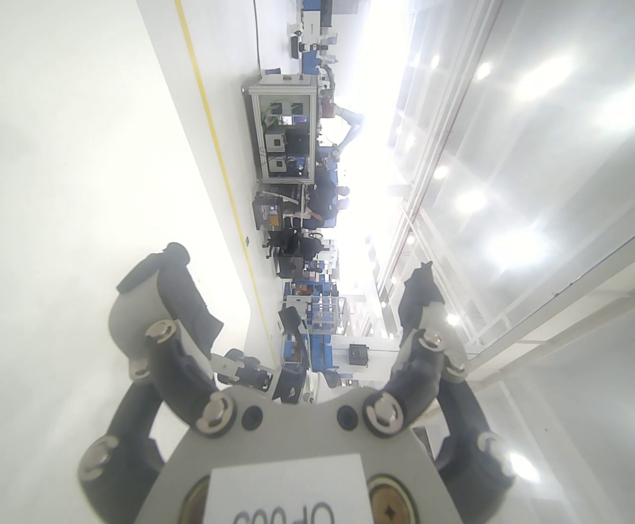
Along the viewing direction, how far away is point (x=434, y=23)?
About 500.1 cm from the camera.

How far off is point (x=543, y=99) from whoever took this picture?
The camera is 300.7 cm from point (x=543, y=99).

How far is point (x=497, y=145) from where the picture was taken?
382.0 cm, roughly.

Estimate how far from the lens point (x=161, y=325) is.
Close to 8.7 cm.

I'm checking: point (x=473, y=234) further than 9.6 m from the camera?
no

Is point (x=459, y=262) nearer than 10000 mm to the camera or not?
yes

